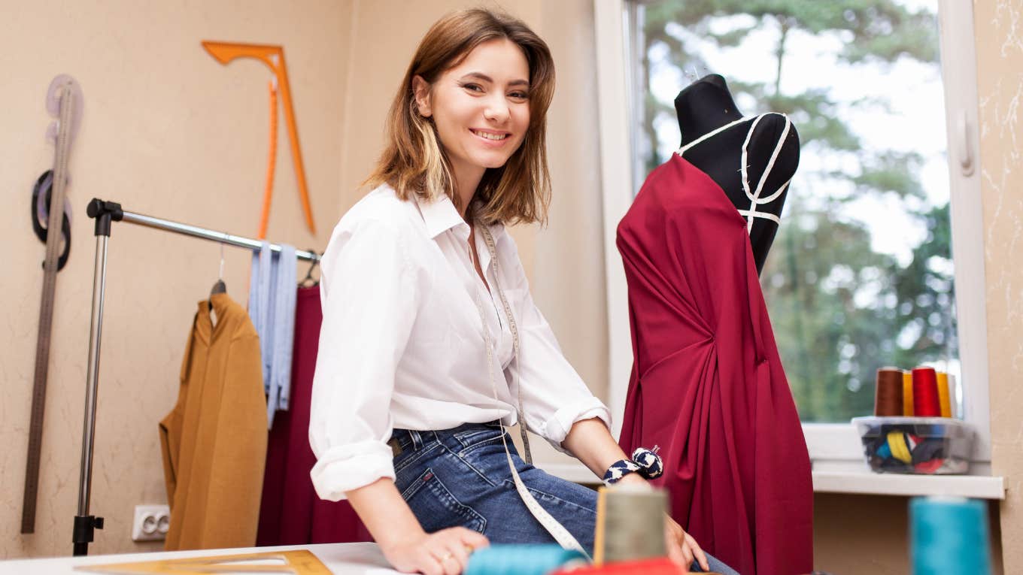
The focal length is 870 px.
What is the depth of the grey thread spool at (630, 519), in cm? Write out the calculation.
Edges: (628, 484), (628, 560)
Real span ≈ 4.9 cm
Apparent span = 560 - 484 = 76 px
Depth = focal length × real span / apparent span = 870 × 4.9 / 76 = 56.1 cm
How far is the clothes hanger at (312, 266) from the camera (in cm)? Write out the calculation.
Edges: (309, 249), (308, 287)
Real span ≈ 9.9 cm
Apparent span = √((309 - 308)² + (287 - 249)²) = 38 px
Depth = focal length × real span / apparent span = 870 × 9.9 / 38 = 226.7 cm
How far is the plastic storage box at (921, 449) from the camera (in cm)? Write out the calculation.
Edges: (861, 444), (974, 445)
Real span ≈ 22.7 cm
Apparent span = √((974 - 861)² + (445 - 444)²) = 113 px
Depth = focal length × real span / apparent span = 870 × 22.7 / 113 = 174.8 cm
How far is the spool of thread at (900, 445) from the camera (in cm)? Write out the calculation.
Edges: (893, 431), (905, 463)
Real span ≈ 7.0 cm
Apparent span = √((905 - 893)² + (463 - 431)²) = 34 px
Depth = focal length × real span / apparent span = 870 × 7.0 / 34 = 179.1 cm
